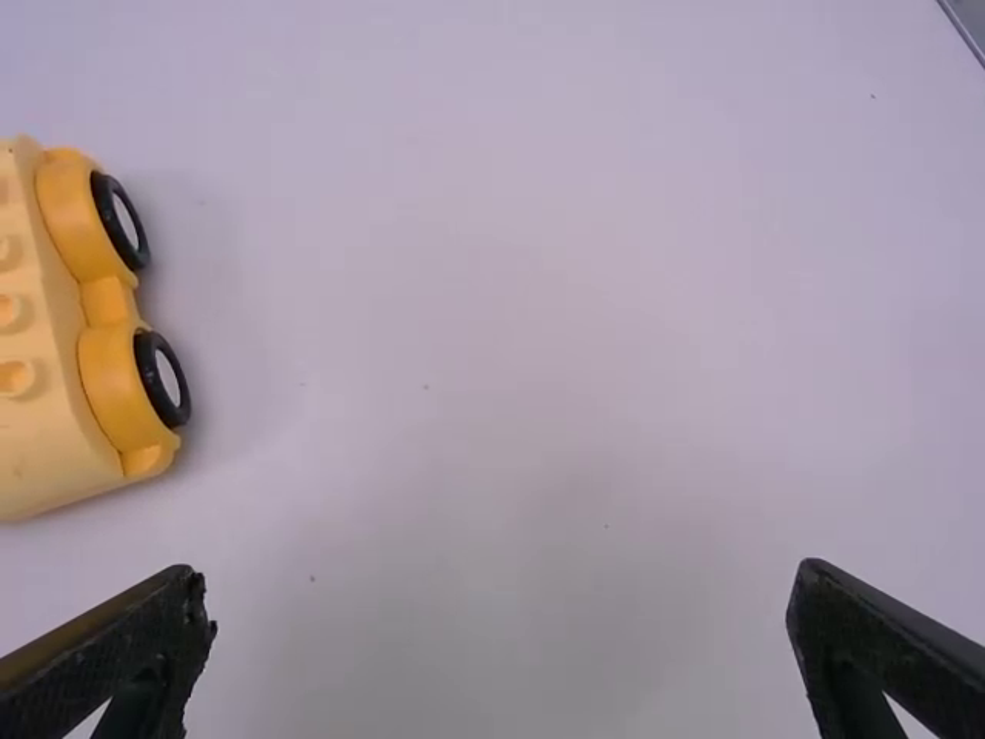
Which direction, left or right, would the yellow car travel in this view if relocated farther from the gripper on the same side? Left.
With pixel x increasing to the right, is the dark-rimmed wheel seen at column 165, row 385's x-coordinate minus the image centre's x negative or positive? Negative.
